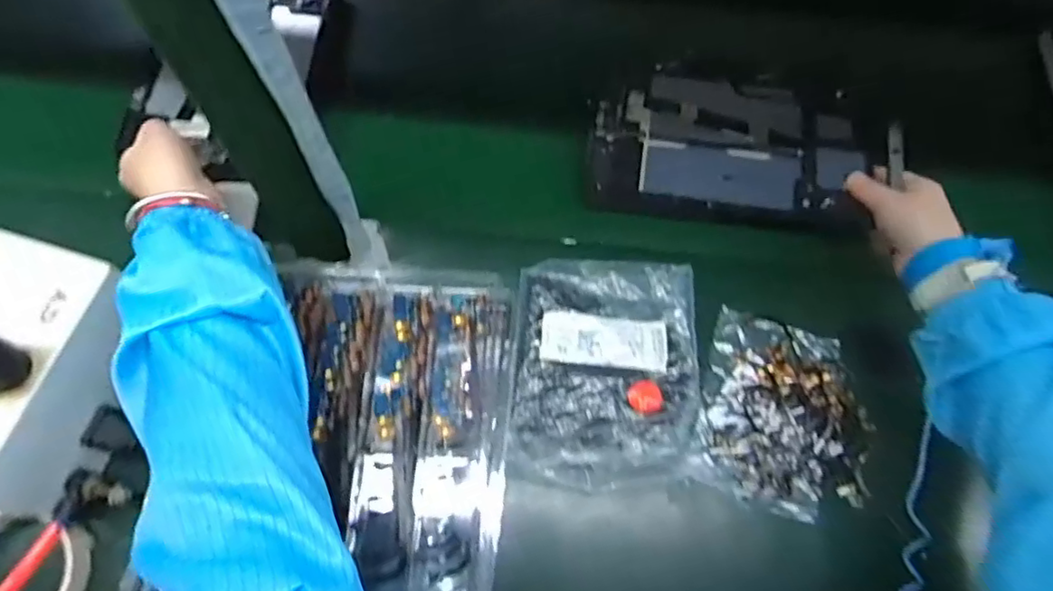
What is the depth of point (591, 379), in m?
0.462
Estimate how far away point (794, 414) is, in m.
0.469
